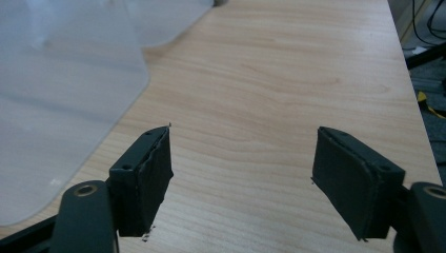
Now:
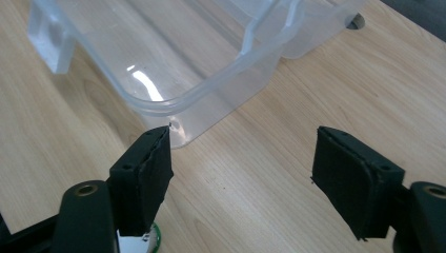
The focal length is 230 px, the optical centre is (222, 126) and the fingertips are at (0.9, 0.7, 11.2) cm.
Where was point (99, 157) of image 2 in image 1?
out of view
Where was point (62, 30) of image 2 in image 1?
out of view
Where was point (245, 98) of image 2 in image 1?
[126, 106]
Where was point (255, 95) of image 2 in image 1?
[138, 97]
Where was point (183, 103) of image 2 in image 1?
out of view
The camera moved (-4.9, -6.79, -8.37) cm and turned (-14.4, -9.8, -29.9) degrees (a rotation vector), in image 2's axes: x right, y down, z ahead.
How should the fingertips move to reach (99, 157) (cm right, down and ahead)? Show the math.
Match in image 1: out of view, so can't triangulate
Estimated depth: about 24.3 cm
Right of the camera = (x - centre x) * depth / focal length = (99 - 222) * 24.3 / 230 = -13.0 cm
Down from the camera = (y - centre y) * depth / focal length = (157 - 126) * 24.3 / 230 = 3.3 cm
Offset = (right, down, depth) - fingertips = (-13.0, 3.3, 24.3) - (0.9, 0.7, 11.2) = (-13.9, 2.6, 13.1) cm
Would closing now pinch that exact spot? no
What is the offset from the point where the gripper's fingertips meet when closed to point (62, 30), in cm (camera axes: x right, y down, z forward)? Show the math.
Match in image 1: out of view, so can't triangulate
Estimated depth: about 19.9 cm
Right of the camera: about -14.0 cm
Down from the camera: about -8.4 cm
Offset = (right, down, depth) - fingertips = (-14.0, -8.4, 19.9) - (0.9, 0.7, 11.2) = (-14.9, -9.1, 8.7) cm
Would closing now pinch that exact spot? no
